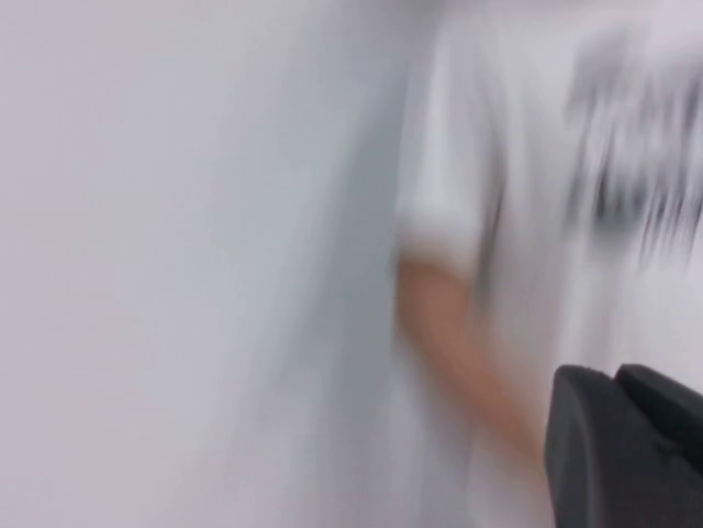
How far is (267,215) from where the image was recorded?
0.620m

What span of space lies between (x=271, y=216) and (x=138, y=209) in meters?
0.117

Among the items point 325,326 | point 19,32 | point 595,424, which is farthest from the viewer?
point 325,326

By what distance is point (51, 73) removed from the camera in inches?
21.58

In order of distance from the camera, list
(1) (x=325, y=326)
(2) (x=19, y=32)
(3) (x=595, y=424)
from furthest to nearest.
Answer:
1. (1) (x=325, y=326)
2. (2) (x=19, y=32)
3. (3) (x=595, y=424)

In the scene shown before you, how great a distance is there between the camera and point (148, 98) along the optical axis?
1.882ft

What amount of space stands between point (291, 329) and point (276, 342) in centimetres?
1.9

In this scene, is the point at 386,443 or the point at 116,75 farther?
the point at 386,443

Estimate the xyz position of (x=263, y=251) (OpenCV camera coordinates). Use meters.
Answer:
(-0.079, -0.026, 0.624)

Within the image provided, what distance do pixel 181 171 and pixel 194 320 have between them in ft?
0.446

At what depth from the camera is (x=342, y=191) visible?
0.636 meters

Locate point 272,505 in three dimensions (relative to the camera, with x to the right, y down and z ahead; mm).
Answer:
(-74, 223, 660)

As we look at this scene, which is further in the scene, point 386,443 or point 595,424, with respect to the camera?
point 386,443

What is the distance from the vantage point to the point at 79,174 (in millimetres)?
566

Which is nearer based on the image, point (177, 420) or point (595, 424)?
point (595, 424)

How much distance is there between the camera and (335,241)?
2.107ft

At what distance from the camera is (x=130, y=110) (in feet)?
1.873

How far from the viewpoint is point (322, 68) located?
24.18 inches

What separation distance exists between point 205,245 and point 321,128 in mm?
153

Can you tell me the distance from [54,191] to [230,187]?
5.73 inches

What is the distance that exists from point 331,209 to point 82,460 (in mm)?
319

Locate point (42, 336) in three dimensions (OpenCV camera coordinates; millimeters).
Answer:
(-261, 49, 575)

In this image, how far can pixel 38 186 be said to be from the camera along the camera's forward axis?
557mm
